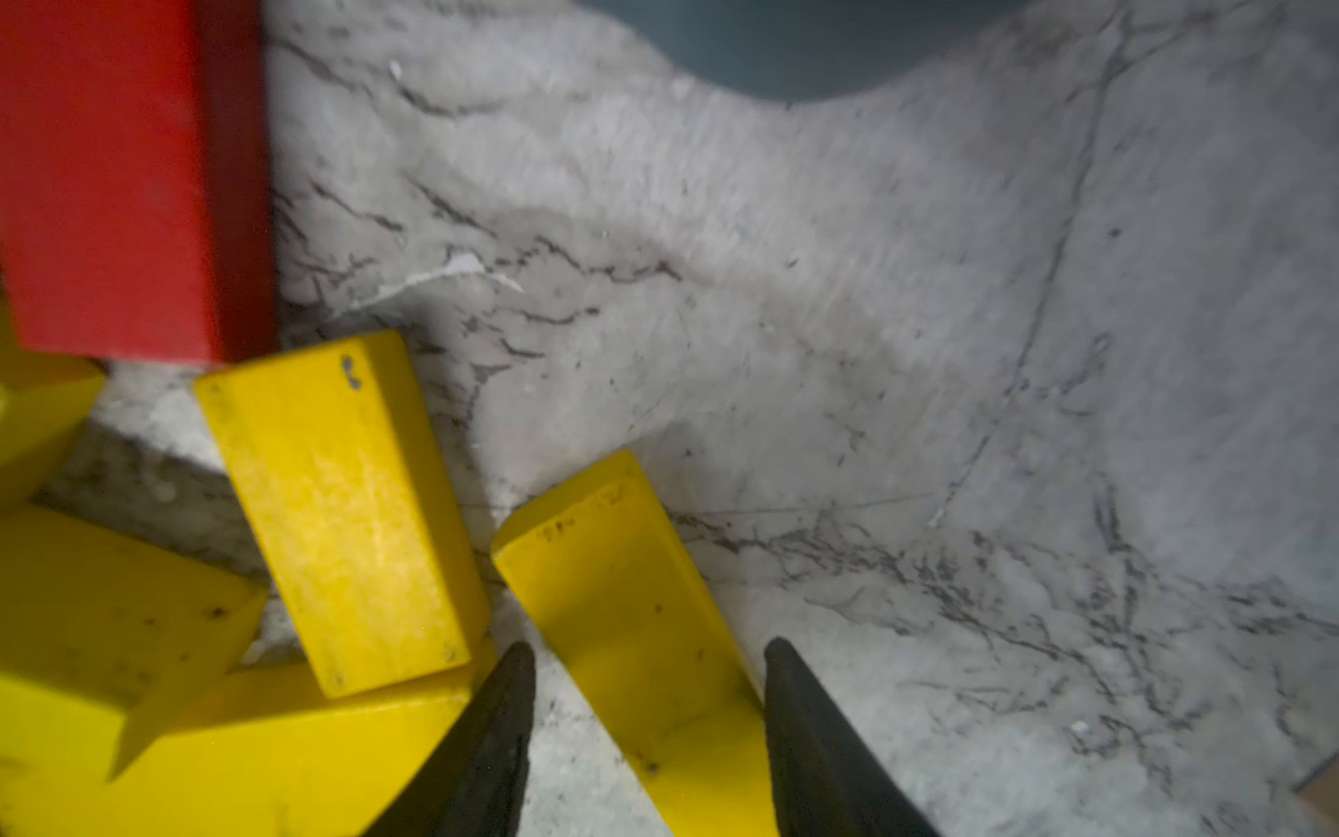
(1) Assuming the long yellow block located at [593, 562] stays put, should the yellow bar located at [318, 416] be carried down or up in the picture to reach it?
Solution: down
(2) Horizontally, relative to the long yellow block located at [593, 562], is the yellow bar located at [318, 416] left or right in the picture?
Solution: left
